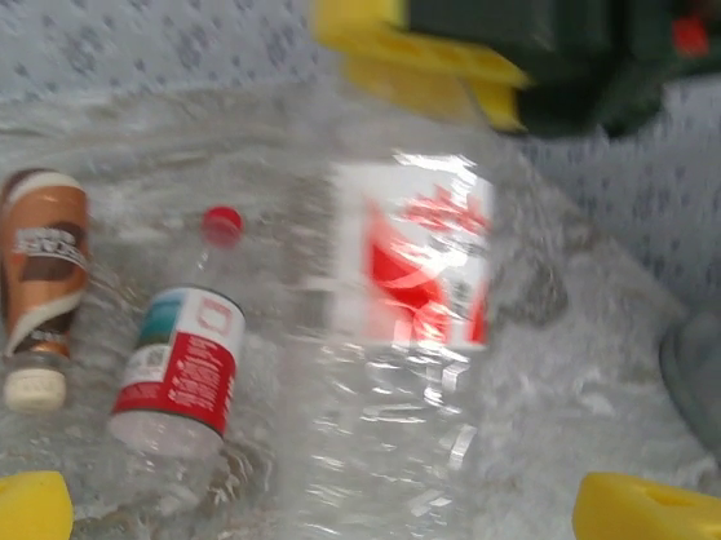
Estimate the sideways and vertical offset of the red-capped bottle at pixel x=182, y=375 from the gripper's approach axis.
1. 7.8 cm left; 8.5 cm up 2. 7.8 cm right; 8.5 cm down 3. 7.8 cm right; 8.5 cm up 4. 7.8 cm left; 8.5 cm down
4
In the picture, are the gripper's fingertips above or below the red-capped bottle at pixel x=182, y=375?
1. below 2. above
1
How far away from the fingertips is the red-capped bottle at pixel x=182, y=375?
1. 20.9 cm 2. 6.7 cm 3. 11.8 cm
1
